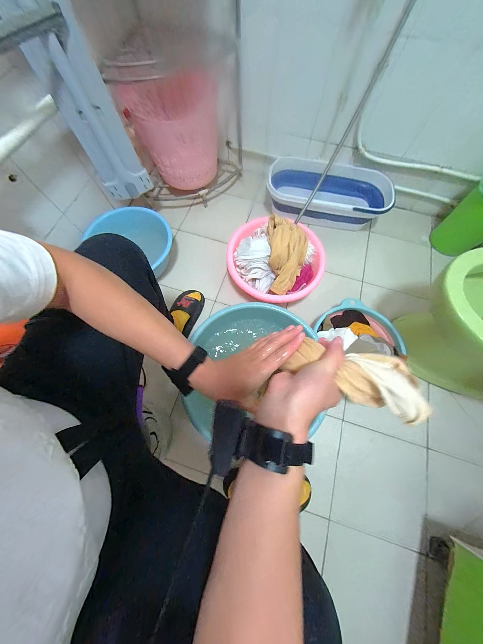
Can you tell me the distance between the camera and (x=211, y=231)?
3.288 feet

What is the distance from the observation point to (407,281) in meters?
1.026

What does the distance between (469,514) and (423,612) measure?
0.366 metres

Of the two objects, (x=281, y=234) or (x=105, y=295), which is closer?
(x=105, y=295)

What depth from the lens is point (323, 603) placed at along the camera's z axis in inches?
9.39

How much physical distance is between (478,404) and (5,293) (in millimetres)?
1295

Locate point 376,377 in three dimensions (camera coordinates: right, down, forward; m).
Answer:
(0.160, 0.065, 0.242)

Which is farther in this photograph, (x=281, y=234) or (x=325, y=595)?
(x=281, y=234)

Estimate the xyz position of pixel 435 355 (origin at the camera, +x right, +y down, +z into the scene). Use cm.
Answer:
(65.3, 11.3, 68.8)

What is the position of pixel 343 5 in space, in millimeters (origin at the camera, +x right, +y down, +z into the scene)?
(320, -997, 644)

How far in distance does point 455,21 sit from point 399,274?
78.5 cm

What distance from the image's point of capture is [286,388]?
23.5cm

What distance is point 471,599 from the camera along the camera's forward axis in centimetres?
62.8

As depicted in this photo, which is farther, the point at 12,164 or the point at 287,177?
the point at 287,177

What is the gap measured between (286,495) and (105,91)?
1108 millimetres

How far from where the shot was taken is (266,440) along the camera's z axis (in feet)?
0.672

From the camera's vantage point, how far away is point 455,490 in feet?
2.445

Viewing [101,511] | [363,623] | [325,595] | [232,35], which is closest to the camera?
[325,595]

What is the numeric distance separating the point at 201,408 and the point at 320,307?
62.6cm

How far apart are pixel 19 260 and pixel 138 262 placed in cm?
20.7

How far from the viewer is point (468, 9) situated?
55.3 centimetres

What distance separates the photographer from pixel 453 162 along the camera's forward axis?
848mm

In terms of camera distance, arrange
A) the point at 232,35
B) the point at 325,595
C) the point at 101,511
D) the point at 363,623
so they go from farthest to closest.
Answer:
the point at 232,35 → the point at 363,623 → the point at 101,511 → the point at 325,595
